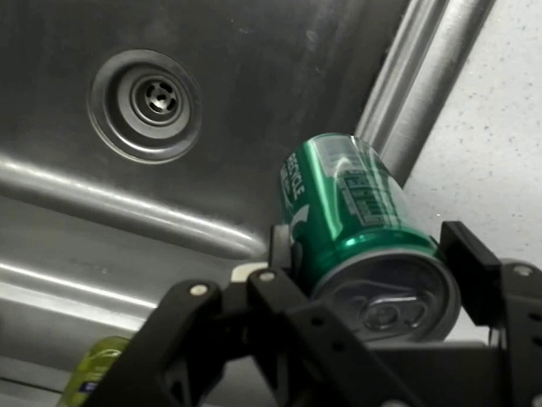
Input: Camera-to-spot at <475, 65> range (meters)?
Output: ~0.296 m
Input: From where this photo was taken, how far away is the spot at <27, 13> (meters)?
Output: ~0.406 m
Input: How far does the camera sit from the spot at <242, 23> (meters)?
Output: ~0.402 m
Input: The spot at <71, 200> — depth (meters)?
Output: ~0.466 m
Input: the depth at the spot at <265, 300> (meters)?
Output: ~0.112 m
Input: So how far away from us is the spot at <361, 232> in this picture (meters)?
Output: ~0.144 m
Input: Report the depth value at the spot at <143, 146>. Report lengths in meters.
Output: ~0.460 m
